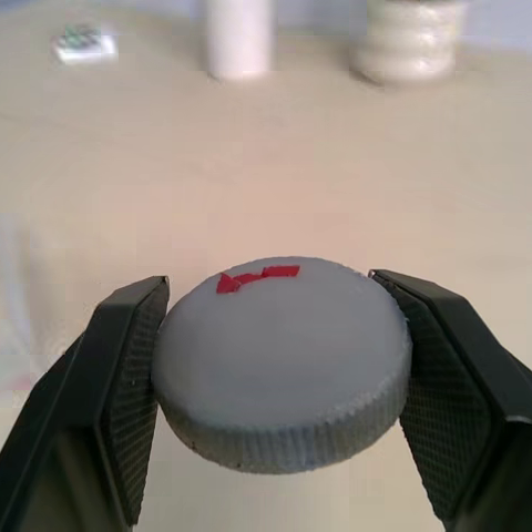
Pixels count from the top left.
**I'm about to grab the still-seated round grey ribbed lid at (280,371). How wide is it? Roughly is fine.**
4 cm

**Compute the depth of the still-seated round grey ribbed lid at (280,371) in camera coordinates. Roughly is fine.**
7 cm

